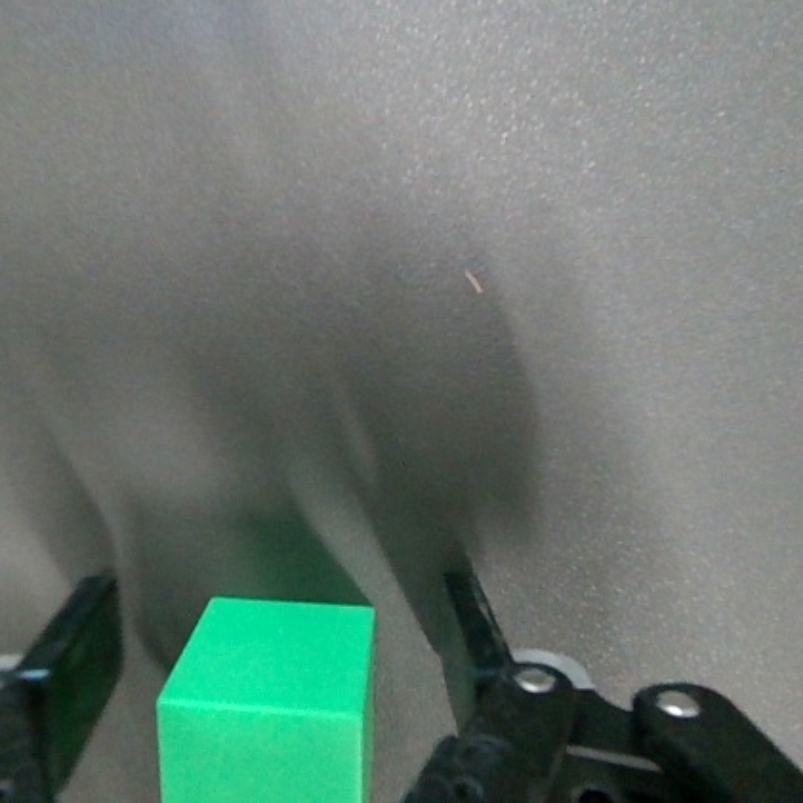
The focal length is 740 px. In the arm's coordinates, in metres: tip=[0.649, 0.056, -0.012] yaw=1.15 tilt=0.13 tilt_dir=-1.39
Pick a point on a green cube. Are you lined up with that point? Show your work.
Green cube: pixel (267, 704)
Going straight down, the gripper lands at: (280, 638)
Error right in the image: about 0.005 m
Error up in the image: about 0.012 m, after correcting for the viewing angle (in raw pixels, the point is below the landing spot)
Image right, in the arm's axes = (cos(yaw), sin(yaw)) = (cos(1.15), sin(1.15)) = (0.408, 0.913)
Image up, in the arm's axes = (-sin(yaw), cos(yaw)) = (-0.913, 0.408)
Move = error right * image right + error up * image up = 0.005 * (0.408, 0.913) + 0.012 * (-0.913, 0.408) = (-0.009, 0.009) m
Goal = tip + move = (0.649, 0.056) + (-0.009, 0.009) = (0.640, 0.065) m
Length of the move = sqrt((-0.009)^2 + 0.009^2) = 0.013 m
Lined up (within 0.02 m)? 0.013 < 0.02, so yes
